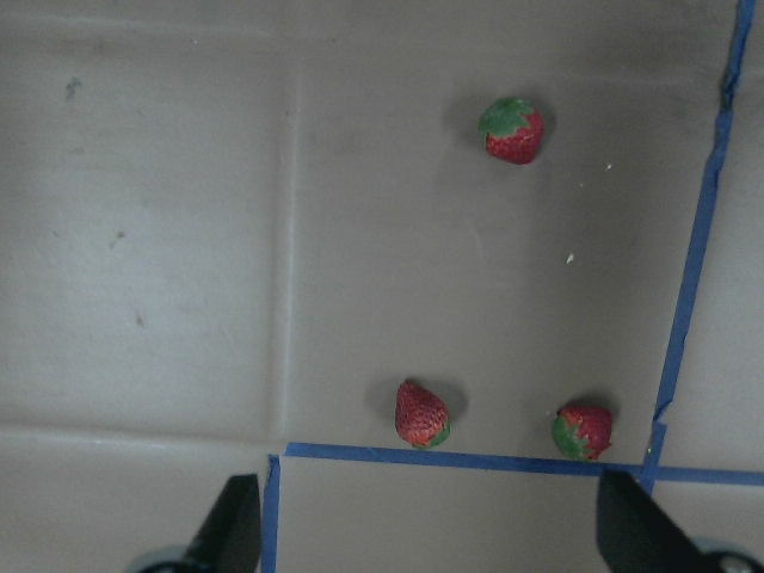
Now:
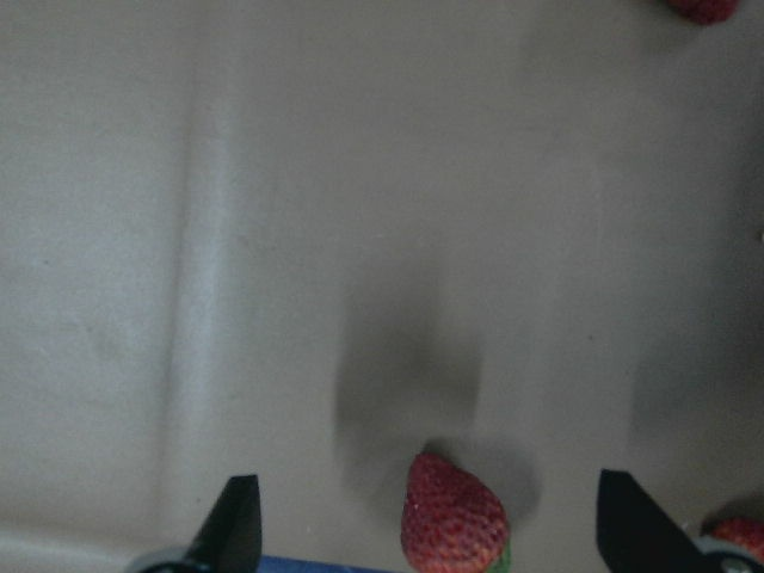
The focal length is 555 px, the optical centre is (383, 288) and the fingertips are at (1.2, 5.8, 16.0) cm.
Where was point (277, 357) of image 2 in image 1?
[325, 341]
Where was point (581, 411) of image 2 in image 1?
[484, 355]
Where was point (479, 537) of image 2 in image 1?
[431, 418]
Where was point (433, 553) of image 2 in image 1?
[410, 427]
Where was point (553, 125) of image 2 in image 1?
[453, 216]
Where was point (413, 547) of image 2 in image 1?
[400, 426]
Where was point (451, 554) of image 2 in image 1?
[418, 426]
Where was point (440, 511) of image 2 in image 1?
[412, 407]
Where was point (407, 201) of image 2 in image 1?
[385, 258]
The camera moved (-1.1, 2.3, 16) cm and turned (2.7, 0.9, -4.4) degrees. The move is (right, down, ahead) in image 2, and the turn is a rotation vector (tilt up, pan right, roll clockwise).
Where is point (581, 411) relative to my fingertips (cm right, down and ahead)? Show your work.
In image 1: (484, 355)
Lens distortion: small
Without the rotation = (484, 355) rotated by (-2.7, -0.9, 4.4) degrees = (469, 389)
Disparity in x = 469 - 581 = -112 px
Pixels from centre = 469 - 383 = 86 px
Depth = (focal length × move right - pixels from centre × move ahead) / disparity = (555 × (-1.1) - 86 × 16) / (-112) = (-610.5 - 1376) / (-112) = -1986.5 / (-112) = 17.7 cm
Right of the camera = (x - centre x) × depth / focal length = (581 - 383) × 17.7 / 555 = 6.3 cm
Down from the camera = (y - centre y) × depth / focal length = (411 - 288) × 17.7 / 555 = 3.9 cm
From the fingertips = (right, down, depth) - fingertips = (6.3, 3.9, 17.7) - (1.2, 5.8, 16.0) = (5.1, -1.9, 1.7) cm
Is that point where the fingertips would close? no
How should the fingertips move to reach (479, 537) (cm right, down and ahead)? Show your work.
In image 1: (431, 418)
Lens distortion: small
Without the rotation = (431, 418) rotated by (-2.7, -0.9, 4.4) degrees = (412, 449)
Disparity in y = 449 - 537 = -88 px
Pixels from centre = 449 - 288 = 161 px
Depth = (focal length × move down - pixels from centre × move ahead) / disparity = (555 × 2.3 - 161 × 16) / (-88) = (1276.5 - 2576) / (-88) = -1299.5 / (-88) = 14.8 cm
Right of the camera = (x - centre x) × depth / focal length = (479 - 383) × 14.8 / 555 = 2.6 cm
Down from the camera = (y - centre y) × depth / focal length = (537 - 288) × 14.8 / 555 = 6.6 cm
From the fingertips = (right, down, depth) - fingertips = (2.6, 6.6, 14.8) - (1.2, 5.8, 16.0) = (1.4, 0.8, -1.2) cm
Is that point where the fingertips would close? yes
